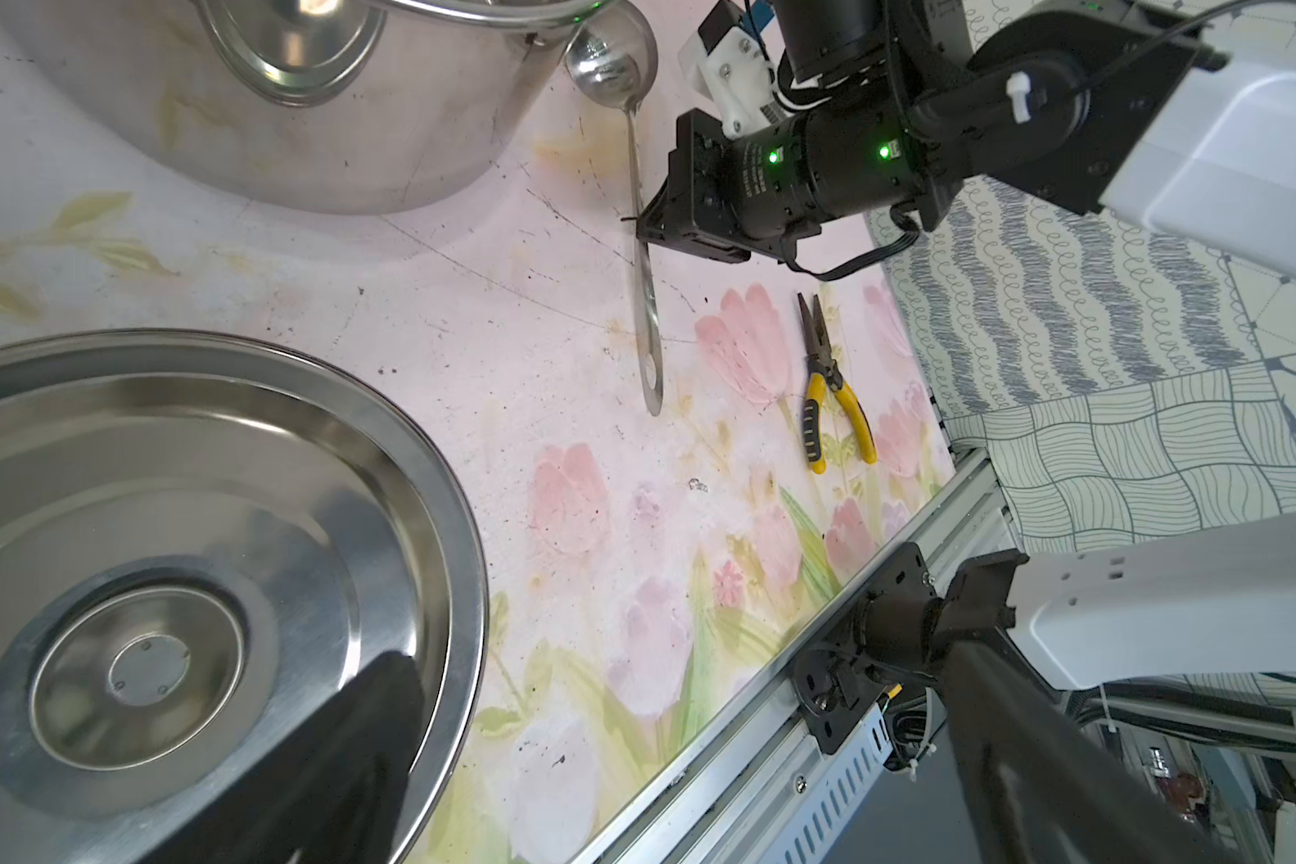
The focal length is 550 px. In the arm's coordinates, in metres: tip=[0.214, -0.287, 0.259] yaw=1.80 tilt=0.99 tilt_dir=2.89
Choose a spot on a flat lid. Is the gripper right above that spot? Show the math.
Flat lid: pixel (162, 569)
Going straight down, the gripper lands at: (406, 624)
Error right in the image ≈ -0.098 m
Error up in the image ≈ 0.022 m
Image right, in the arm's axes = (cos(yaw), sin(yaw)) = (cos(1.80), sin(1.80)) = (-0.227, 0.974)
Image up, in the arm's axes = (-sin(yaw), cos(yaw)) = (-0.974, -0.227)
Move = error right × image right + error up × image up = -0.098 × (-0.227, 0.974) + 0.022 × (-0.974, -0.227) = (0.001, -0.100) m
Goal = tip + move = (0.214, -0.287) + (0.001, -0.100) = (0.215, -0.387) m
Length of the move = √(0.001² + (-0.100)²) = 0.100 m
Lined up (within 0.02 m)? 0.100 ≥ 0.02, so no
